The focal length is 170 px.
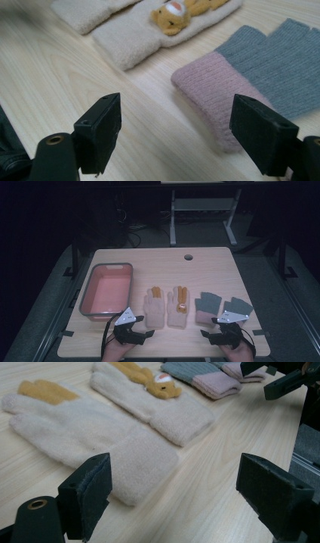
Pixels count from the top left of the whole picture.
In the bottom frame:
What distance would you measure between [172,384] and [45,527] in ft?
0.724

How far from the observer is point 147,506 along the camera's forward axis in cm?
15.0

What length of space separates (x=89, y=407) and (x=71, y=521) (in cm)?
15.6

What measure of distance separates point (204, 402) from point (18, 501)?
0.251 meters

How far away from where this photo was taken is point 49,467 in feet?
0.512

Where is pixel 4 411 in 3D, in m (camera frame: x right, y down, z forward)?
(-0.170, -0.045, 0.187)

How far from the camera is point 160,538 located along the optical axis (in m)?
0.136

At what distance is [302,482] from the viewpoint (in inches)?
2.63

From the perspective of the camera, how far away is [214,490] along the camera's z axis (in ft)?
0.563

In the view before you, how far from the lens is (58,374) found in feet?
0.801

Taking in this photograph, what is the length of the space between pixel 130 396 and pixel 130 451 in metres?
0.099

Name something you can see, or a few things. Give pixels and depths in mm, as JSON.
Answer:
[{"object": "cream glove", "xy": [81, 443], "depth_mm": 158}]

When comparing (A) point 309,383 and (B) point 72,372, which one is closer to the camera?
(A) point 309,383

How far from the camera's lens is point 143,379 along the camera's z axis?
0.244 meters

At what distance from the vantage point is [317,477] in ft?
3.516

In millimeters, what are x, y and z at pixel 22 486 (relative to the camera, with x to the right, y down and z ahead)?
(-114, 28, 142)

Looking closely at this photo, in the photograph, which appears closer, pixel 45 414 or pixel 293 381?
pixel 45 414
